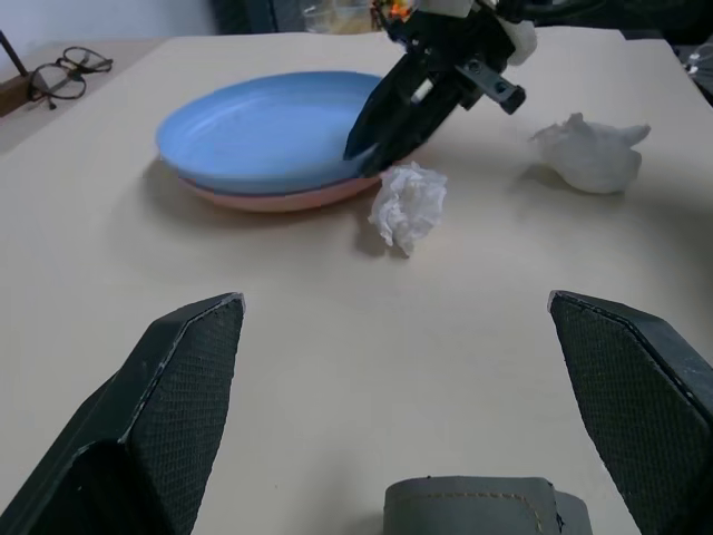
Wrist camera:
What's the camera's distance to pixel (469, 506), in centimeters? The camera is separated from pixel (469, 506) by 13.0 centimeters.
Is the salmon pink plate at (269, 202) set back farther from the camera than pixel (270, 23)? No.
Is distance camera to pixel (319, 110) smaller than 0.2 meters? No.
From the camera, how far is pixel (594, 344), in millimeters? The estimated depth of pixel (594, 344) from the camera is 85 millimeters.
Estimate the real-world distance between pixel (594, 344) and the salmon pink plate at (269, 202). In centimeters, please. The straight-line distance between pixel (594, 344) and the salmon pink plate at (269, 202) is 21.5 centimeters.
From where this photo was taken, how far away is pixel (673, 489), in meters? In this image, the depth of pixel (673, 489) is roughly 0.063 meters.
